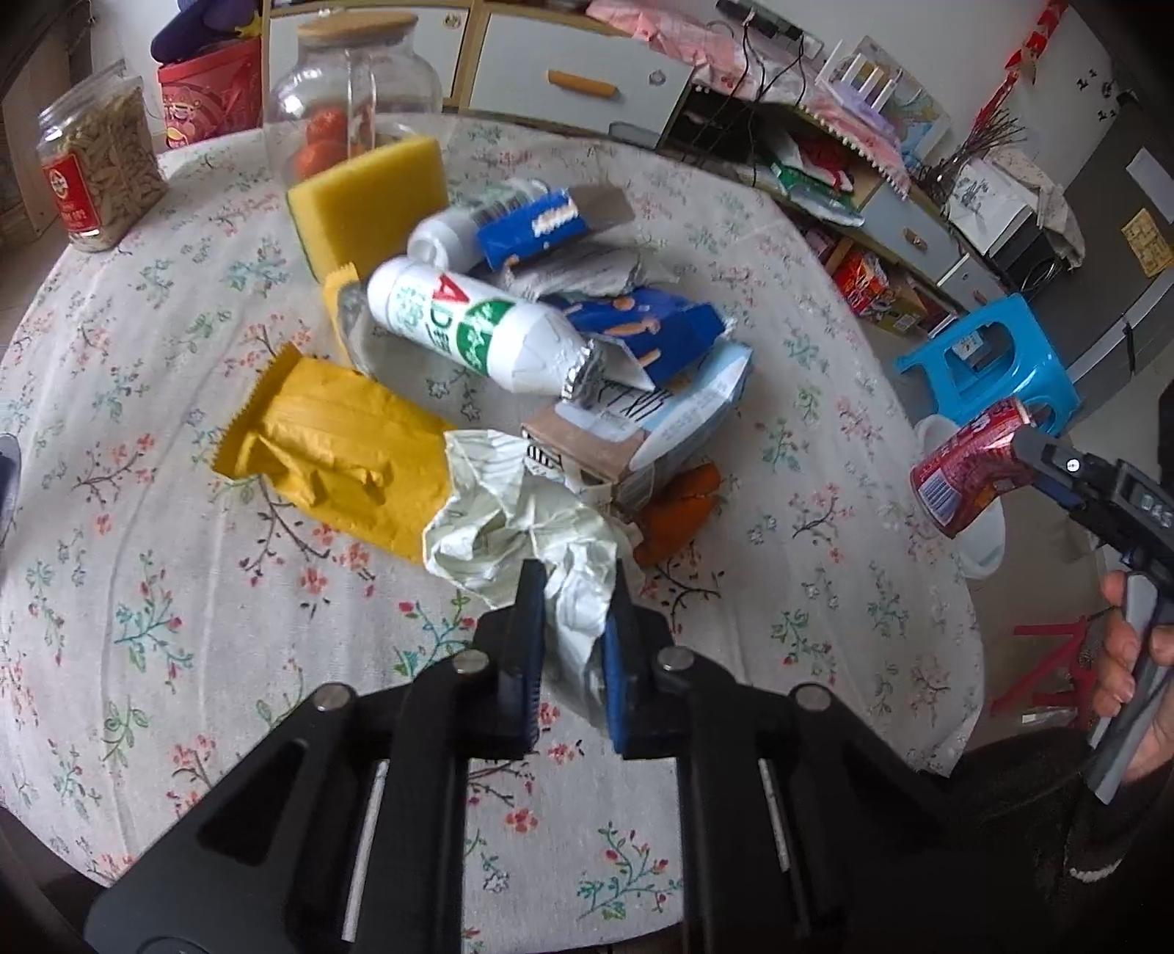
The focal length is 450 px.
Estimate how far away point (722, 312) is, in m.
0.293
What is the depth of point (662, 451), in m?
0.167
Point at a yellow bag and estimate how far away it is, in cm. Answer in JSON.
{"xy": [344, 448], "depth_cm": 15.6}
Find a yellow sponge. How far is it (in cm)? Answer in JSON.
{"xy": [360, 210], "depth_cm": 17.8}
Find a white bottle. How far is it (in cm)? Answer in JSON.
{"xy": [507, 339], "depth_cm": 16.0}
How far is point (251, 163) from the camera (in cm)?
23.9
